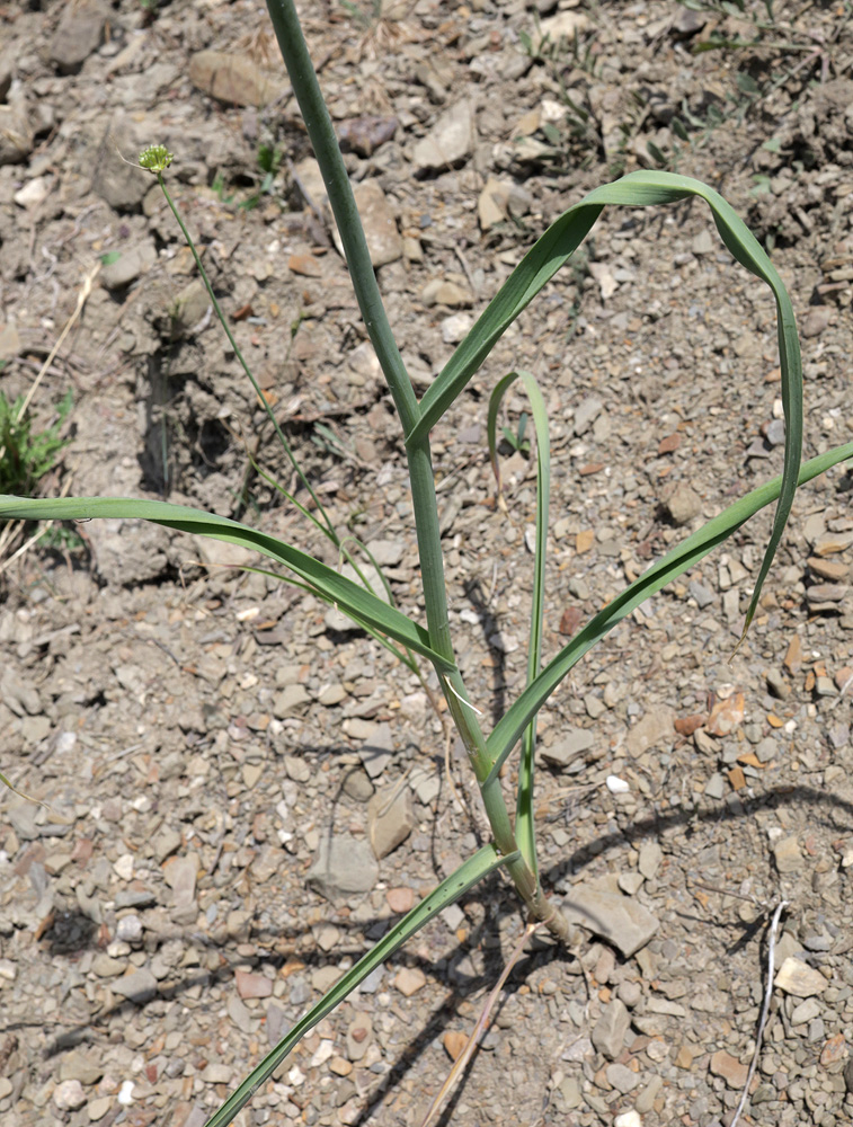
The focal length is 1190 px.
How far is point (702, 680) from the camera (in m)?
0.571
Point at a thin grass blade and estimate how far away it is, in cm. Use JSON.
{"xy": [538, 591], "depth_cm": 50.1}
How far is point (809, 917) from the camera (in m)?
0.508
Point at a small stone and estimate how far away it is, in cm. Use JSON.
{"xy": [611, 914], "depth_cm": 53.7}
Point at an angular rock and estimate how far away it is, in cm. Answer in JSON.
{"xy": [234, 79], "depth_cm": 83.5}
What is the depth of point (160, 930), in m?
0.597
